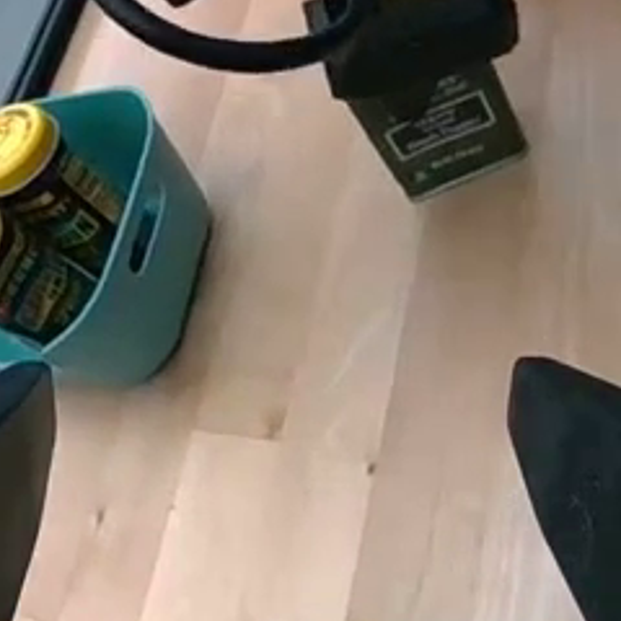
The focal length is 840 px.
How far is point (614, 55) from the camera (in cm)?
37.2
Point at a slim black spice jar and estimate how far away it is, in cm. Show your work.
Pixel: (433, 91)
Edges: (377, 154), (508, 98)
Size in pixels = sqrt((508 - 377)**2 + (154 - 98)**2) = 142 px
True size ~ 5.9 cm
Depth = focal length * true size / size in pixels = 840 * 5.9 / 142 = 34.9 cm
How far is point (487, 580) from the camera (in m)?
0.300
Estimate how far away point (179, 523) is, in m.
0.379
